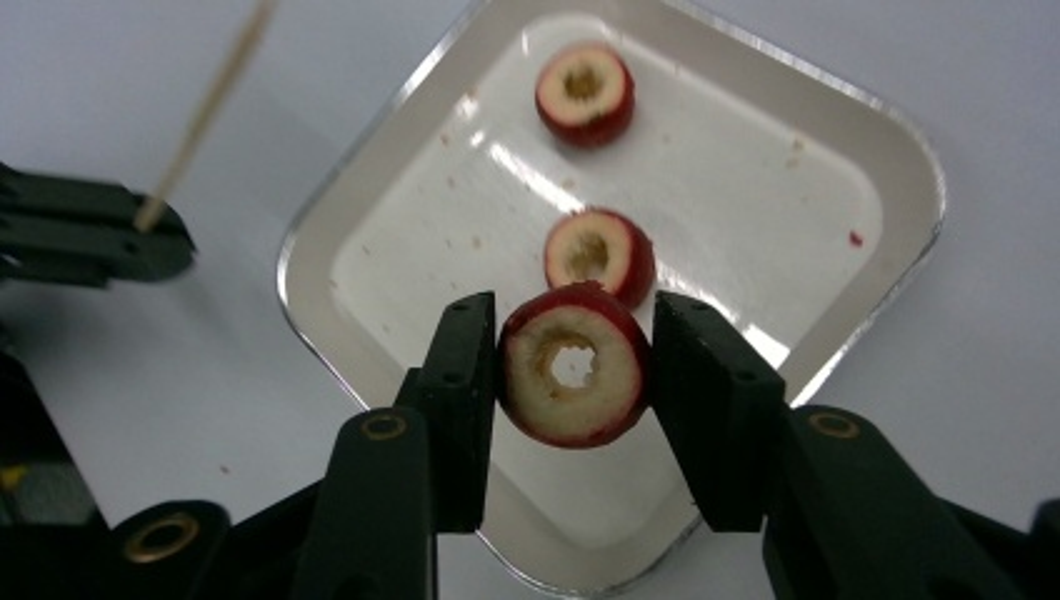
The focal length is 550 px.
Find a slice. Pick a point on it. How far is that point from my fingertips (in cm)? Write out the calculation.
Where the fingertips would meet: at (572, 331), depth ~ 11.2 cm
Slice: at (576, 416), depth ~ 8.2 cm
Ahead = object depth - fingertip depth = 8.2 - 11.2 = -3.0 cm
Right of the fingertips ~ -0.2 cm
Down from the fingertips ~ 1.1 cm
Distance = sqrt(ahead**2 + right**2 + down**2) = sqrt((-3.0)**2 + (-0.2)**2 + 1.1**2) = 3.2 cm
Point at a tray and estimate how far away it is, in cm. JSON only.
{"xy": [773, 178], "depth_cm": 15.4}
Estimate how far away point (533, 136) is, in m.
0.18
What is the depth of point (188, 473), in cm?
19.3
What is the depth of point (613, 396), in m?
0.08
